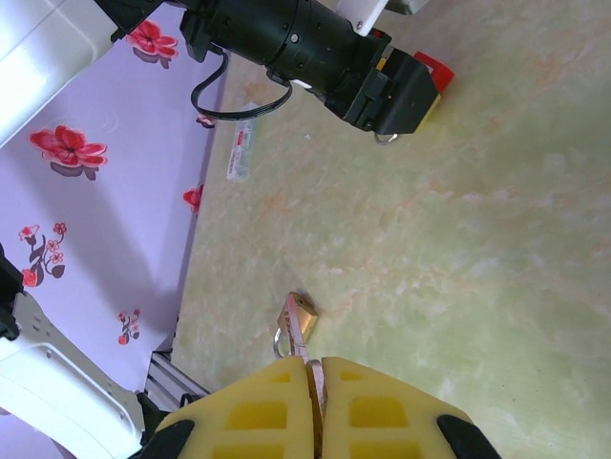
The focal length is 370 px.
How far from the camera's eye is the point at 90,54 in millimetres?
210

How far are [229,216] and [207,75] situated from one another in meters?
0.405

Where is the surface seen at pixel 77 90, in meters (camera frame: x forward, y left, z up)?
(0.669, 0.419, 0.254)

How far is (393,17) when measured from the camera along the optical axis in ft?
1.305

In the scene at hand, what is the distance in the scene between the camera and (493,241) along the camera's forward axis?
26.5 cm

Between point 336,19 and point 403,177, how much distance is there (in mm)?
146

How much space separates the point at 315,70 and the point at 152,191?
0.581 meters

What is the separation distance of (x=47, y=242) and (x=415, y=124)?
2.111 feet

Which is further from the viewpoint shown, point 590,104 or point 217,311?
point 217,311

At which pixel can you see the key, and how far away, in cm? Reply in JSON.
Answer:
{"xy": [312, 371], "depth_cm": 8.1}

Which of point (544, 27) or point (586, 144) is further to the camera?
point (544, 27)

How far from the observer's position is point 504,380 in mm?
240

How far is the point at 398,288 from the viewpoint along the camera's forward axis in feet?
1.047

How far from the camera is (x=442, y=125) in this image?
0.320 m

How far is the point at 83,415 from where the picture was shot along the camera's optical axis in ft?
1.164

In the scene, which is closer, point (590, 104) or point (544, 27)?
point (590, 104)

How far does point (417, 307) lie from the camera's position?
0.301 m

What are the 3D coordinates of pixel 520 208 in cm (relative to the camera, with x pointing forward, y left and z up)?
(25.5, -14.7, 1.5)
